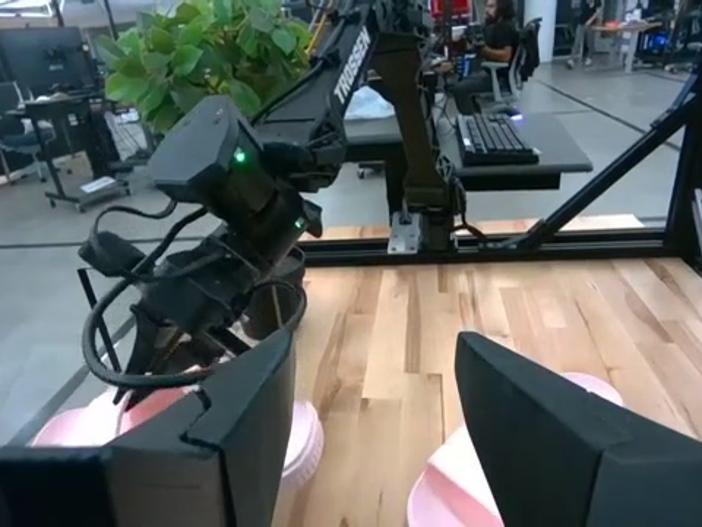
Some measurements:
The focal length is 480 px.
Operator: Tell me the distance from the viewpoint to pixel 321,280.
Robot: 777 millimeters.
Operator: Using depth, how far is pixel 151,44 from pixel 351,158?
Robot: 664 millimeters.
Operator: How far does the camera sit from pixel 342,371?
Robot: 570 millimeters.
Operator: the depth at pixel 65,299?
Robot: 2478 millimeters.
